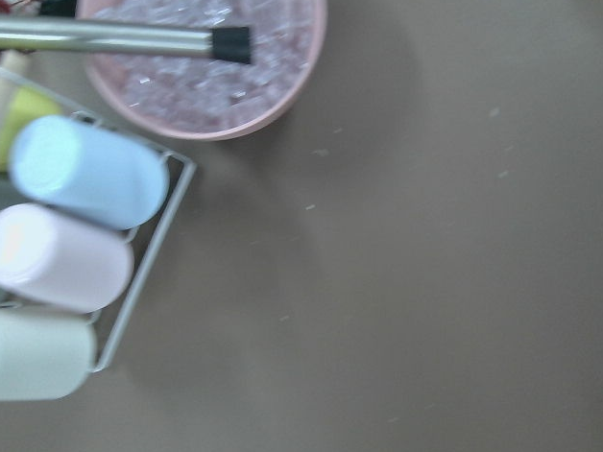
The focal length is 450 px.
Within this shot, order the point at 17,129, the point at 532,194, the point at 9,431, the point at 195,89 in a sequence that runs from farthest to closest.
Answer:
the point at 9,431 > the point at 532,194 > the point at 195,89 > the point at 17,129

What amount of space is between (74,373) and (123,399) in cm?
11.2

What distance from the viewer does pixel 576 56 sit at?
406mm

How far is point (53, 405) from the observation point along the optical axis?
0.438 m

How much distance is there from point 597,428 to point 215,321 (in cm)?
35.1

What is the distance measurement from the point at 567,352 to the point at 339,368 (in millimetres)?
201

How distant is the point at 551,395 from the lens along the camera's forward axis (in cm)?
38.8

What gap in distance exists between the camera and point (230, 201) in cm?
43.2

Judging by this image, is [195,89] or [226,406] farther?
[226,406]

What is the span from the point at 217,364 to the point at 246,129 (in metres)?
0.224

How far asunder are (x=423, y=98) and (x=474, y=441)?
1.030 ft

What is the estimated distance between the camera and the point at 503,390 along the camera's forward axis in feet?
1.289

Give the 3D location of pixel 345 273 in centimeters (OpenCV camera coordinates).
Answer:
(4.1, 4.4, 41.6)

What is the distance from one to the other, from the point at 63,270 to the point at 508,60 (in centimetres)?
41.0

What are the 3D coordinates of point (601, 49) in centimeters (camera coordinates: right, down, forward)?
(27.3, -16.1, 40.4)

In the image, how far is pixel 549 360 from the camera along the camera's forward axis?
0.390 m

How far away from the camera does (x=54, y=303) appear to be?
12.52 inches

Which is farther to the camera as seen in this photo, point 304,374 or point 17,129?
point 304,374

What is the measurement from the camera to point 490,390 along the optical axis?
394 mm

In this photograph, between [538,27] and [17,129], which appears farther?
[538,27]

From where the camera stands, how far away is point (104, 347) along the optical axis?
0.432 meters

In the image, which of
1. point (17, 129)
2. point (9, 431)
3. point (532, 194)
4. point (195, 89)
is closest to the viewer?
point (17, 129)

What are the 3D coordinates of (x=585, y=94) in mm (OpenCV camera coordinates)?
(257, -119, 403)
